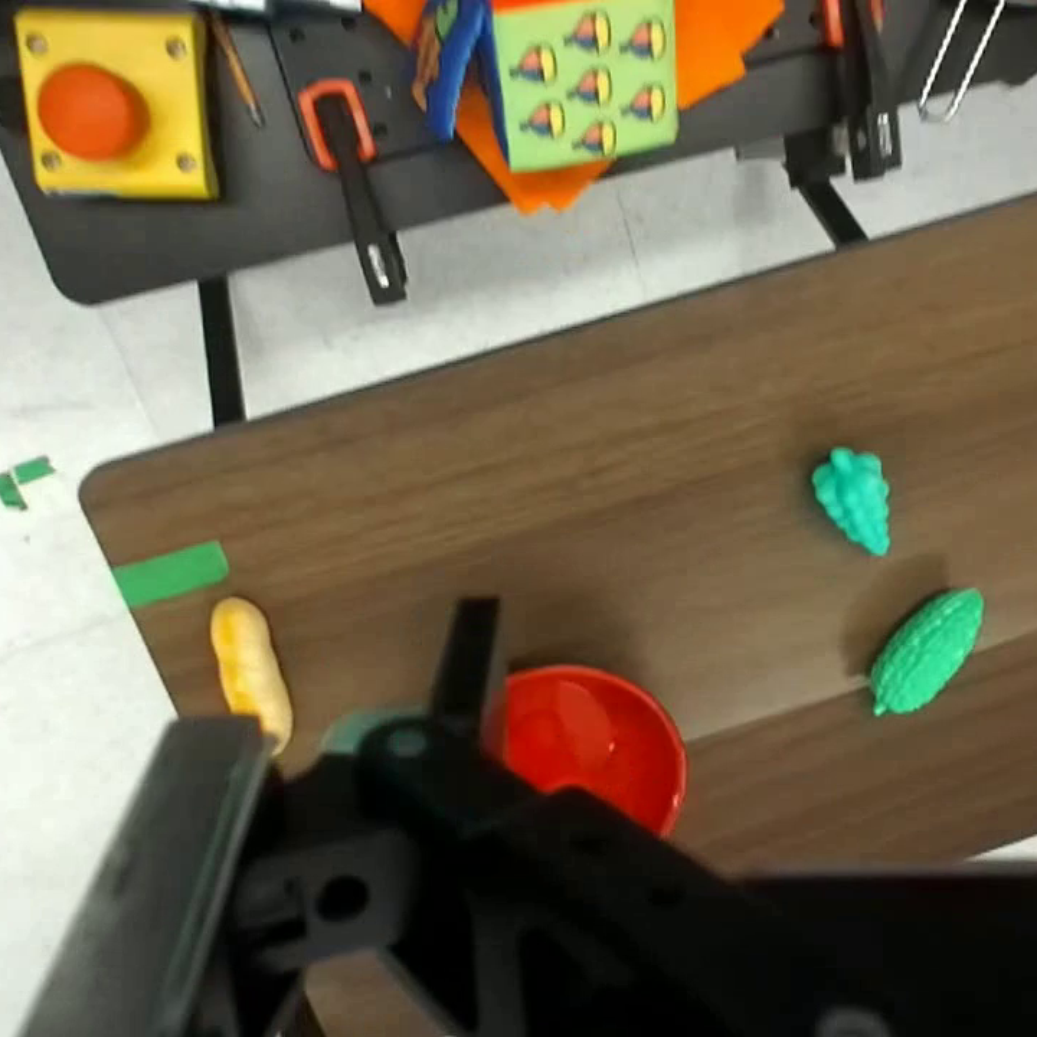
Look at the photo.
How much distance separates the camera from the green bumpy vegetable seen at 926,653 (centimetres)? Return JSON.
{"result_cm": 68.1}
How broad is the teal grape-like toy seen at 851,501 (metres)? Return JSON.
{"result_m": 0.040}
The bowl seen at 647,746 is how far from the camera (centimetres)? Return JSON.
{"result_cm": 65.8}
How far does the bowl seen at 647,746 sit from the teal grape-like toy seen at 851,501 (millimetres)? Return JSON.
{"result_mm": 197}
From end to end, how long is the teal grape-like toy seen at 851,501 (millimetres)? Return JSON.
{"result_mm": 57}
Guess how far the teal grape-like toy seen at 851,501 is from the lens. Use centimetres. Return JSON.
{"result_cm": 61.3}
